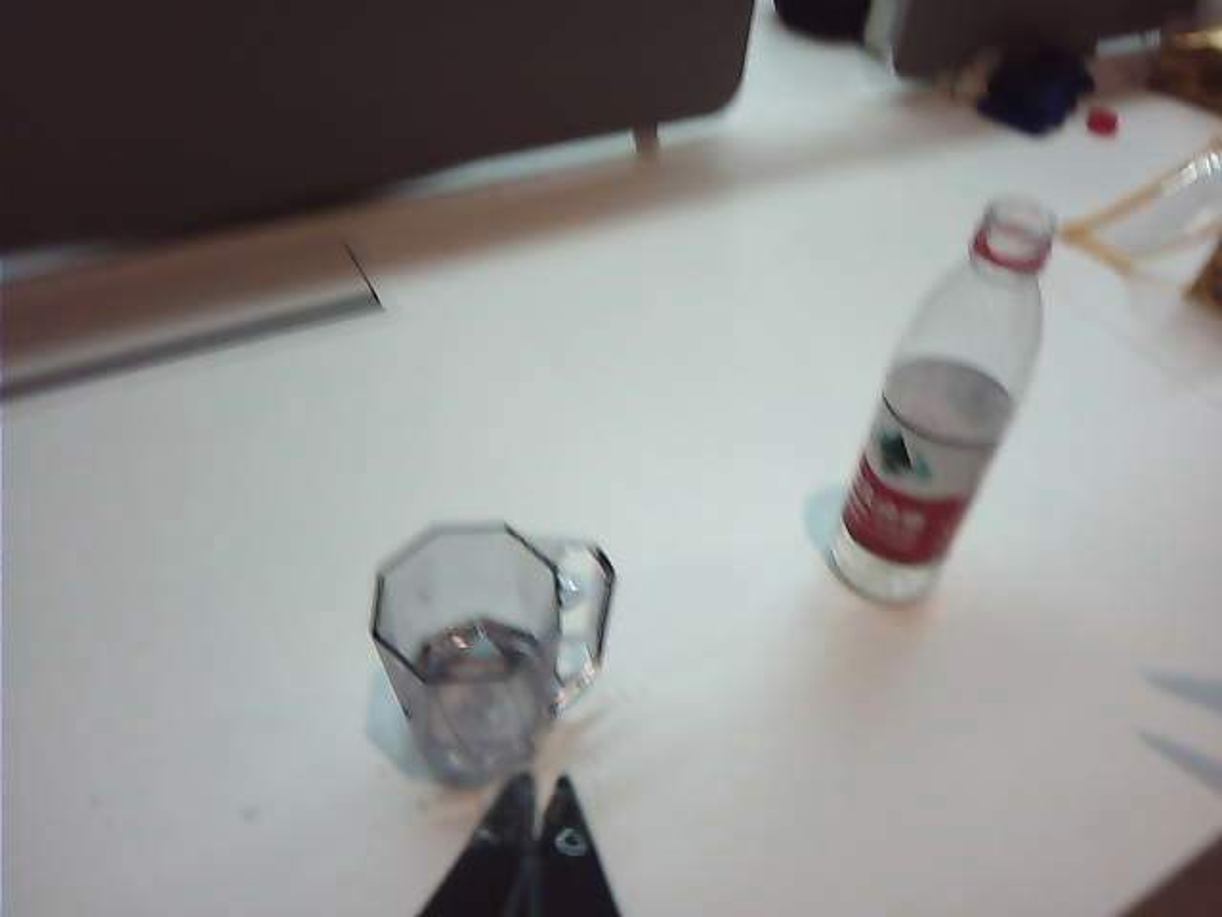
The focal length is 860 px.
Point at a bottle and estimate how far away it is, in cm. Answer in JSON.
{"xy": [965, 354], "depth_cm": 39.5}
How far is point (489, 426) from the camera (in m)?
0.585
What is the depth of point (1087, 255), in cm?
78.9
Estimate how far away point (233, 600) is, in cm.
47.9
